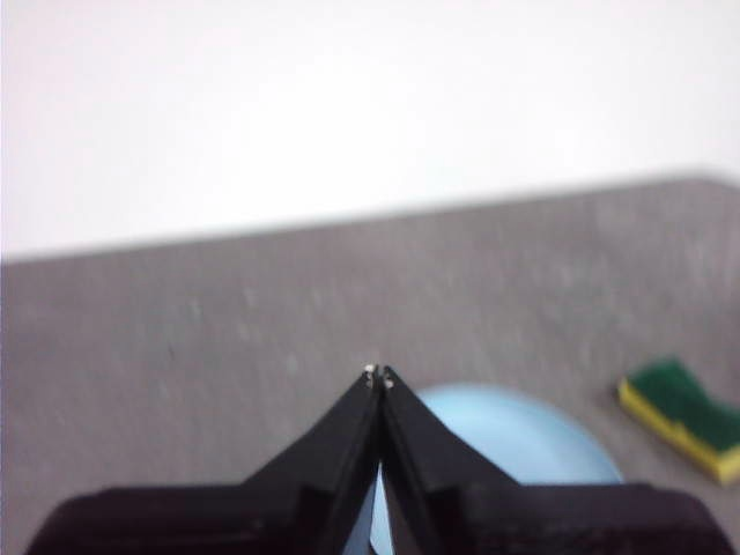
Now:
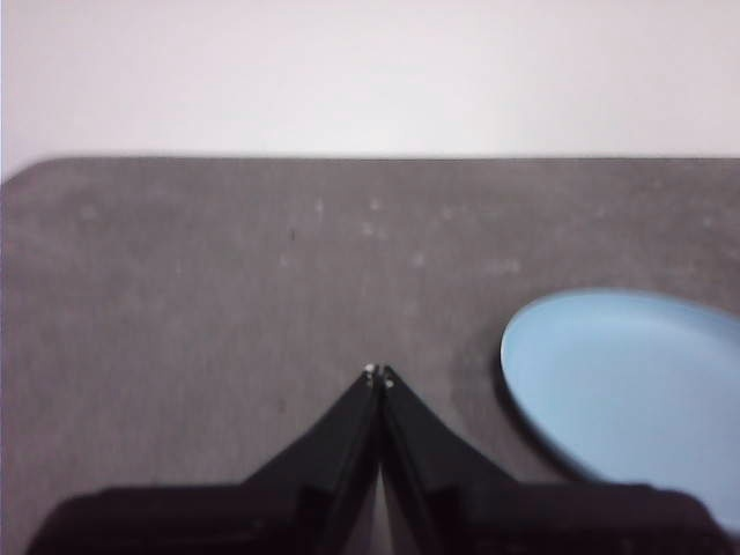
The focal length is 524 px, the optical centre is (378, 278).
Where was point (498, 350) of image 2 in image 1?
hidden
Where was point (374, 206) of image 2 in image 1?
[248, 298]
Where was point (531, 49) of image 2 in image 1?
[379, 124]
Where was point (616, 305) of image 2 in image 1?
[452, 397]
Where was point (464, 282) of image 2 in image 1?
[331, 383]
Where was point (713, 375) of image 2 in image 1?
[524, 454]
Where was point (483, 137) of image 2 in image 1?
[348, 201]
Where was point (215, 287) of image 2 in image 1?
[96, 431]
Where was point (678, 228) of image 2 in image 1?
[511, 287]
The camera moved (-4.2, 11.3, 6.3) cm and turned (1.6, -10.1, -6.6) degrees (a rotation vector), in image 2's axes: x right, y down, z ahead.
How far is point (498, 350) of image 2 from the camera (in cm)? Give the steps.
Same point in image 1: hidden, so can't triangulate
Depth by eye ≈ 36.6 cm
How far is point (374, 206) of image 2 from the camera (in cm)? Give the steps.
Same point in image 1: (248, 298)
Lens distortion: small
Without the rotation = (248, 298) rotated by (-1.6, 10.1, 6.6) degrees = (340, 302)
Parallax in y = 302 - 206 = 96 px
Pixels from centre = 302 - 278 = 24 px
Depth = (focal length * move down - pixels from centre * move ahead) / parallax = (524 * 11.3 - 24 * 6.3) / 96 = (5921.2 - 151.2) / 96 = 5770 / 96 = 60.1 cm
